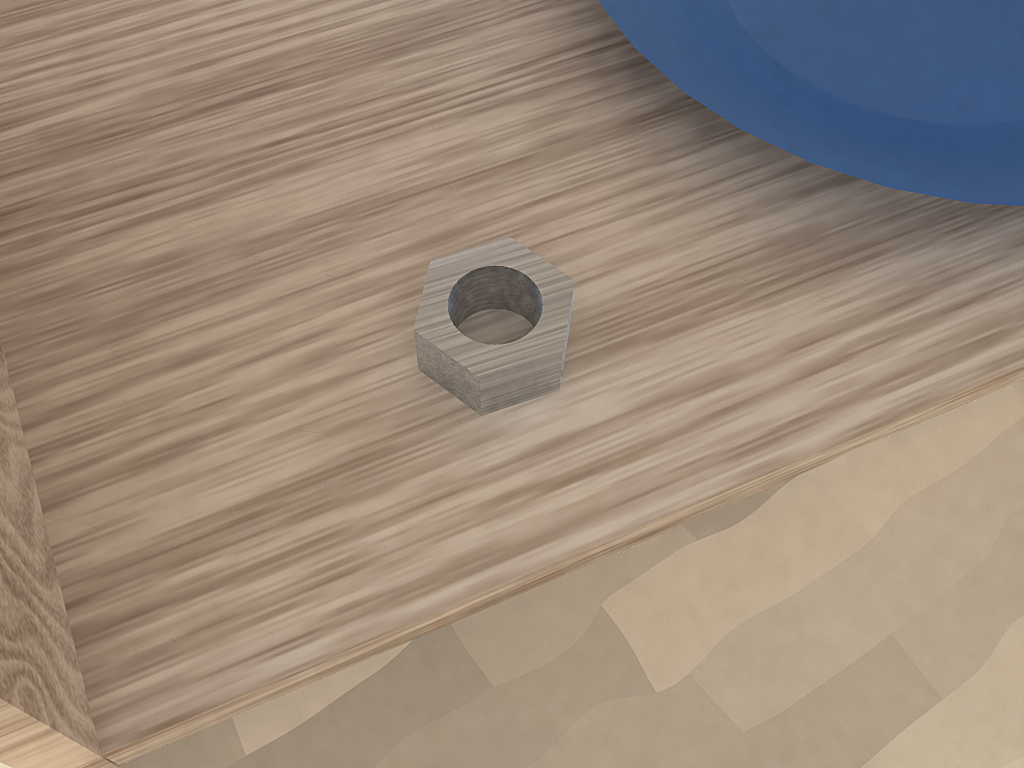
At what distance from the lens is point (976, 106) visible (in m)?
0.28

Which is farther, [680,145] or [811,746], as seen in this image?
[680,145]

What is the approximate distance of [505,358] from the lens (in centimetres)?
22.1

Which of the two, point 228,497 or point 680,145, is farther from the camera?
point 680,145

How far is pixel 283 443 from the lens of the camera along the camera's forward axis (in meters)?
0.23

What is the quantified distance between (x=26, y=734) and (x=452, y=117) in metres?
0.18

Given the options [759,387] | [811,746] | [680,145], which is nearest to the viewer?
[811,746]

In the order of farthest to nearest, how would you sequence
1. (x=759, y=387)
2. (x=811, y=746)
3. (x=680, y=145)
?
1. (x=680, y=145)
2. (x=759, y=387)
3. (x=811, y=746)

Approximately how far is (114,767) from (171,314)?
0.326 ft

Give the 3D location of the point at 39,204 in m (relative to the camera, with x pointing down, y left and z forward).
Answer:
(-0.044, 0.117, 0.262)

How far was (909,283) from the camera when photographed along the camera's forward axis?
0.827 feet

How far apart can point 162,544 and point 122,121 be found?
12.0 centimetres

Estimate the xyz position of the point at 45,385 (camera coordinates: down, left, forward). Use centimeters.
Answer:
(0.0, 10.4, 23.7)

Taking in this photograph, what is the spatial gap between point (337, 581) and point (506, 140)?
4.85 inches

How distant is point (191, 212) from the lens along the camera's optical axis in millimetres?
261

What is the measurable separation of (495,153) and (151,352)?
0.10 m

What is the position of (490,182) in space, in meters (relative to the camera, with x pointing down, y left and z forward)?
(-0.051, 0.005, 0.267)

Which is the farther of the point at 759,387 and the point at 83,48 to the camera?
the point at 83,48

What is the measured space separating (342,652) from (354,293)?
0.09m

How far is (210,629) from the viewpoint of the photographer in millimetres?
209

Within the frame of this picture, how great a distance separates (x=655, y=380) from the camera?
23.8 cm

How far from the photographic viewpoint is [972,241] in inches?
10.17

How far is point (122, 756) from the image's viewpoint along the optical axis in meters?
0.20
